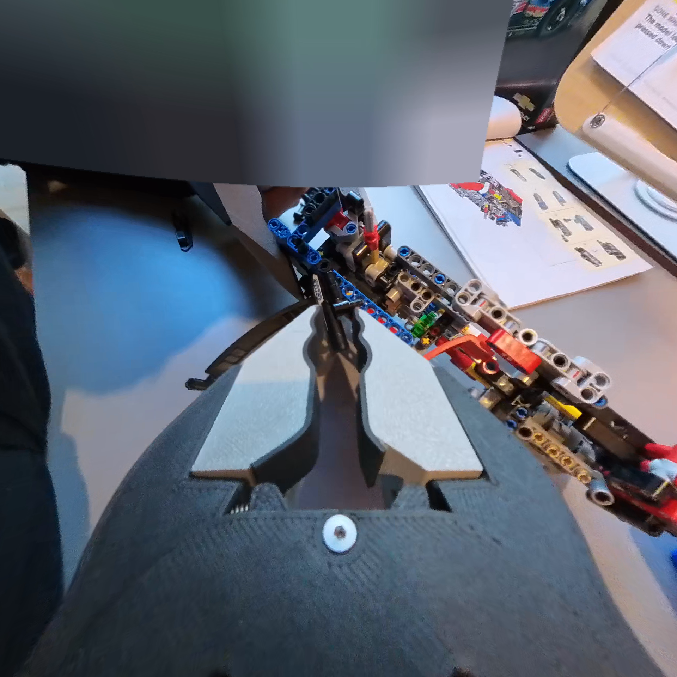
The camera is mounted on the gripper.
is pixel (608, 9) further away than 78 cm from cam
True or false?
False
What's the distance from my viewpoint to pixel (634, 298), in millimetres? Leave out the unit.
290
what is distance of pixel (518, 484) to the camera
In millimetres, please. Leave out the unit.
62
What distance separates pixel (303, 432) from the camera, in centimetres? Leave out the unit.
7.2
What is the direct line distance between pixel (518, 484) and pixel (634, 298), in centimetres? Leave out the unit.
35.7
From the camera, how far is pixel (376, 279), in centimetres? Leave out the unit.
16.3
